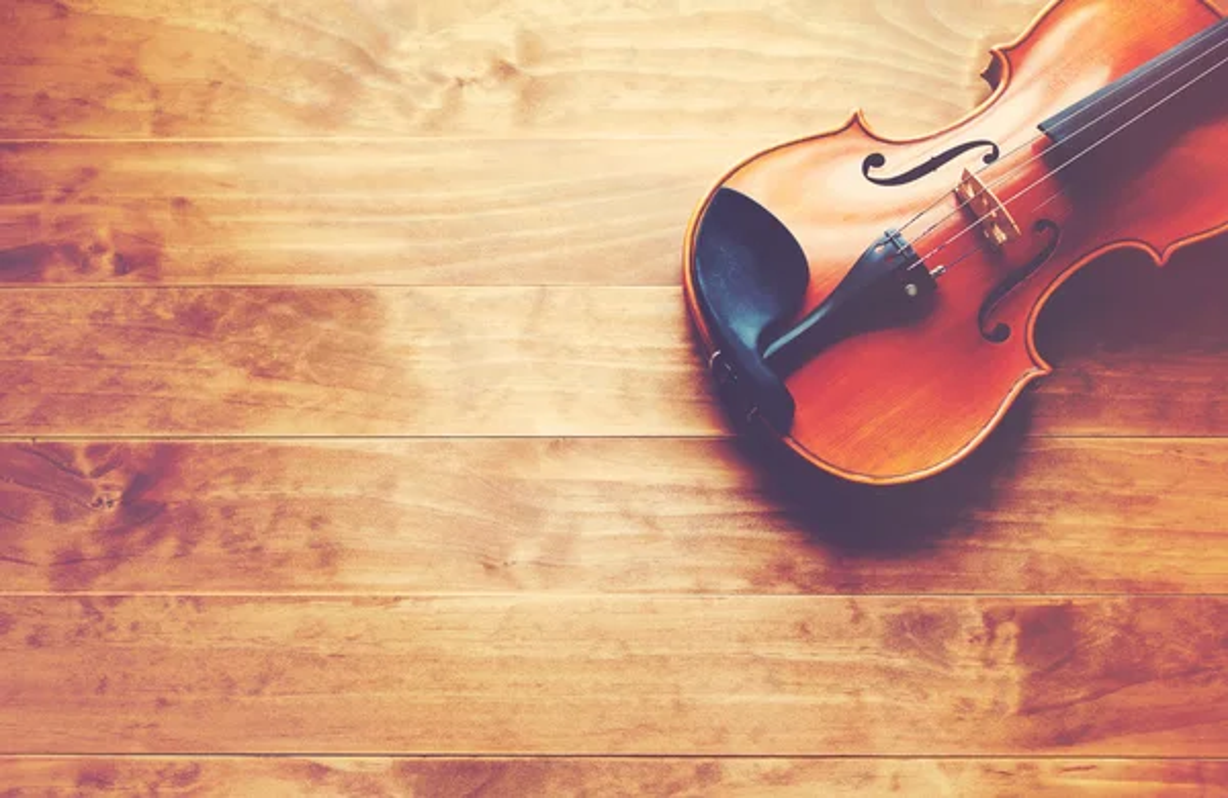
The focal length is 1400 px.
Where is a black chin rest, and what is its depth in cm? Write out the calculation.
Pixel: (748, 299)
Opposite edges: (735, 191), (772, 428)
Apparent size = √((772 - 735)² + (428 - 191)²) = 240 px
Real size ≈ 12.6 cm
Depth = focal length · real size / apparent size = 1400 · 12.6 / 240 = 73.5 cm
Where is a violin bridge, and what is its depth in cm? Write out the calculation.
Pixel: (987, 211)
Opposite edges: (965, 170), (1010, 242)
Apparent size = √((1010 - 965)² + (242 - 170)²) = 85 px
Real size ≈ 4.3 cm
Depth = focal length · real size / apparent size = 1400 · 4.3 / 85 = 70.8 cm
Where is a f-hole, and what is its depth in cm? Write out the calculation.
Pixel: (928, 164)
Opposite edges: (862, 174), (999, 150)
Apparent size = √((999 - 862)² + (174 - 150)²) = 139 px
Real size ≈ 7.3 cm
Depth = focal length · real size / apparent size = 1400 · 7.3 / 139 = 73.5 cm
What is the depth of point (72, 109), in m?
0.82
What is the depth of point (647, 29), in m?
0.82
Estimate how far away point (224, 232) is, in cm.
81.0
